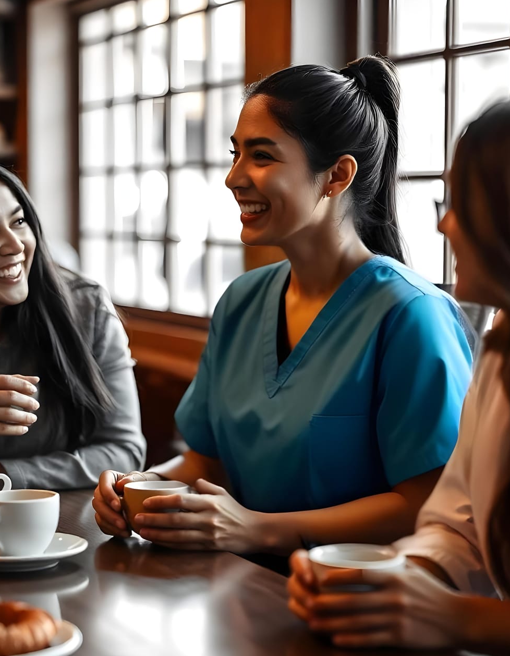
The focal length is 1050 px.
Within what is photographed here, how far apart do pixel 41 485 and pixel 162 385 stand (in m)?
1.88

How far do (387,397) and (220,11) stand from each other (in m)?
2.60

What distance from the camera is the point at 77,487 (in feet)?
6.08

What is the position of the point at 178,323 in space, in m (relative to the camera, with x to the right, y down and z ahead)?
(-0.30, -0.02, 4.13)

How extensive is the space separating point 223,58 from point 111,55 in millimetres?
993

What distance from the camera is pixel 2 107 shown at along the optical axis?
5.20m

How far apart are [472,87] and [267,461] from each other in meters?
1.38

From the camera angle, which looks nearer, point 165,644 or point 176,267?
point 165,644

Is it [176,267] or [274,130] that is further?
[176,267]

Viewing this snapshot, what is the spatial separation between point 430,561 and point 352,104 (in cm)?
89

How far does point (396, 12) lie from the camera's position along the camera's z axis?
2.93 meters

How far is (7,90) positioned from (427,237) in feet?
9.56

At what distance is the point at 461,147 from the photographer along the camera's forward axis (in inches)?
44.8

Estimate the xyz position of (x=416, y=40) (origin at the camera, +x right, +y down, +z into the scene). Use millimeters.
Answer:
(443, -787, 2868)

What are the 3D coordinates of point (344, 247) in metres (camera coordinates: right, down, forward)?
(0.16, -0.14, 1.82)

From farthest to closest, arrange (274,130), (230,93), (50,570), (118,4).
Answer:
(118,4)
(230,93)
(274,130)
(50,570)

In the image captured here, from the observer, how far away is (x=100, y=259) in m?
4.91

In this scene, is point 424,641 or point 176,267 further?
point 176,267

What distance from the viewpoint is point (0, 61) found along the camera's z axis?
5100 millimetres

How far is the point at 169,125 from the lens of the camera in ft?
13.9

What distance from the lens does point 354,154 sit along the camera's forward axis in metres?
1.83

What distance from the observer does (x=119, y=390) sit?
6.87 ft

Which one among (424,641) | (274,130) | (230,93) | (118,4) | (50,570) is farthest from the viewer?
(118,4)
